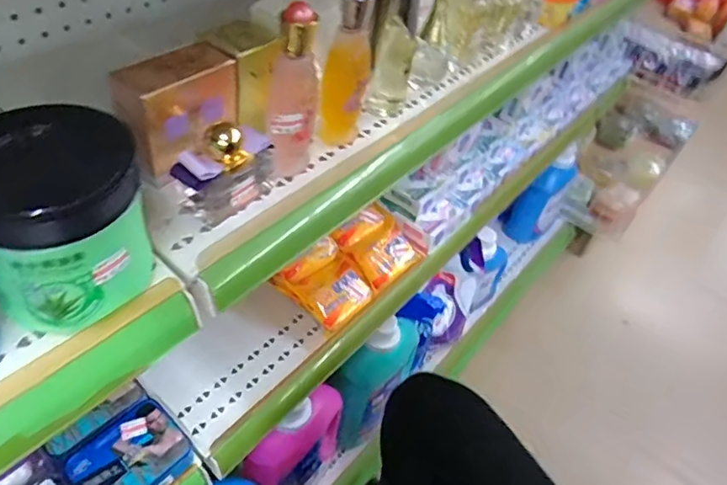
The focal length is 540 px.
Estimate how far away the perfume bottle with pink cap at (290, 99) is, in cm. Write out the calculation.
Opposite edges: (303, 1), (285, 177)
Actual size ≈ 12.9 cm
Size in pixels = sqrt((303 - 285)^2 + (177 - 1)^2) = 177 px
Distance from the camera = focal length * actual size / size in pixels = 540 * 12.9 / 177 = 39.4 cm
